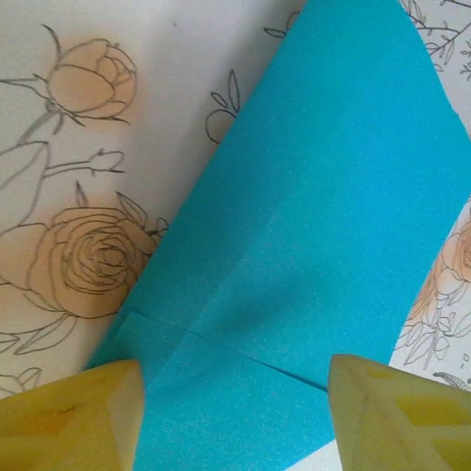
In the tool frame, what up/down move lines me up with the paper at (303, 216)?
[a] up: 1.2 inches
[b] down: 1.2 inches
a

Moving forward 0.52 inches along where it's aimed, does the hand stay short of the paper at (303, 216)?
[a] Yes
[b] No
a

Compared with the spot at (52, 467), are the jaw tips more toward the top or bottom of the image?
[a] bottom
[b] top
b

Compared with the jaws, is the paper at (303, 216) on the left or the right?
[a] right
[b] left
a

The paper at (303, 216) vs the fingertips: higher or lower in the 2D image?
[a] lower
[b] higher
b

